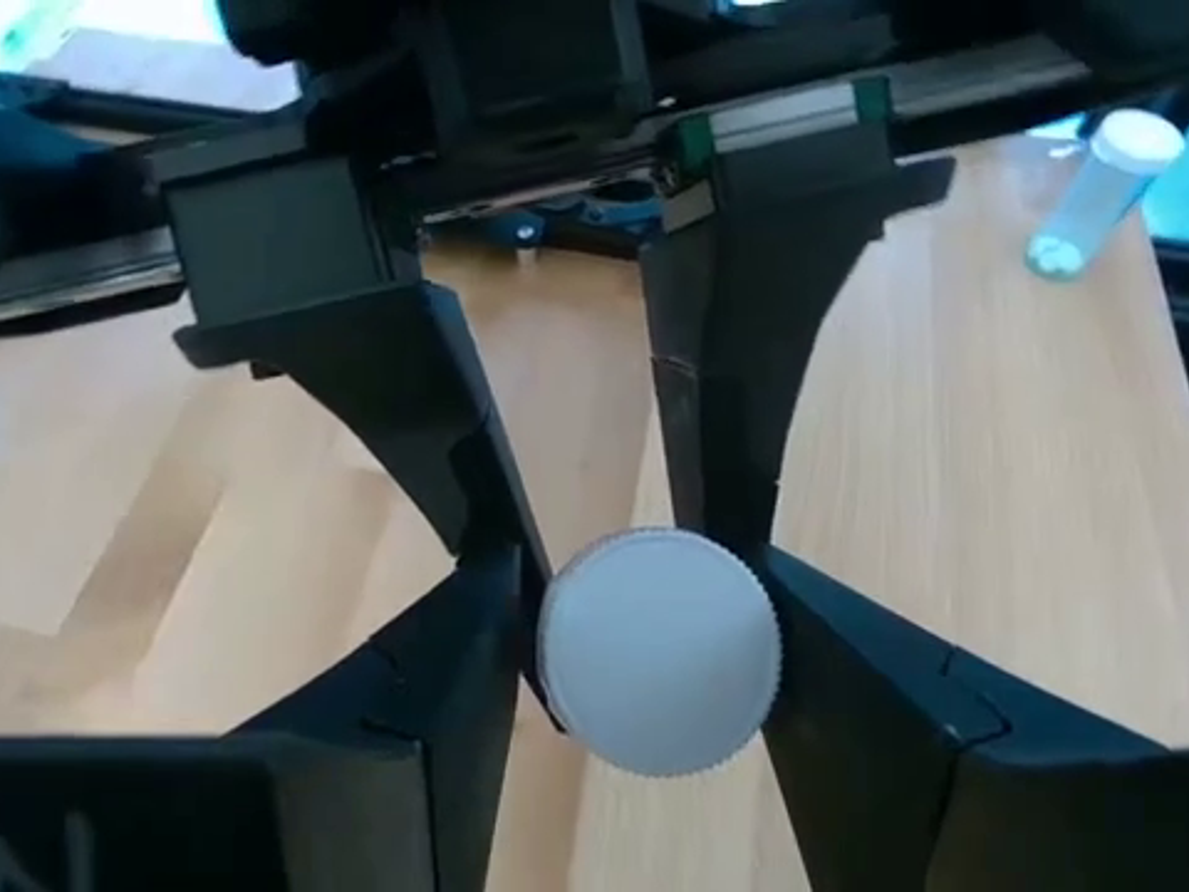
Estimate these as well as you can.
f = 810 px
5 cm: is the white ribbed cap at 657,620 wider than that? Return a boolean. False
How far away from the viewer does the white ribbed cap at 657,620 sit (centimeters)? 9.4
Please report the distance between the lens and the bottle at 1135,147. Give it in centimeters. 27.8
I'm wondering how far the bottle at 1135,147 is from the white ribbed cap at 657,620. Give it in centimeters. 29.4
